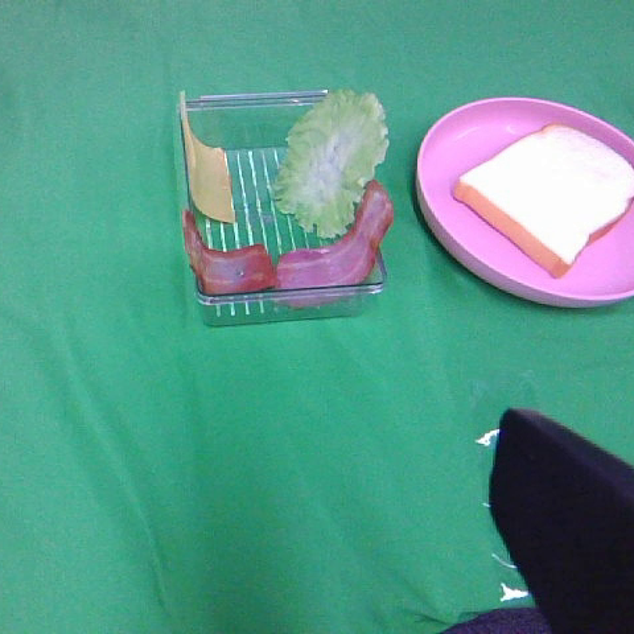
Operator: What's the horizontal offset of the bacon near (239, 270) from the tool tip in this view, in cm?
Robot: Just about 1.1 centimetres right.
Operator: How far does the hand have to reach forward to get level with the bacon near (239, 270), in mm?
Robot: Approx. 369 millimetres.
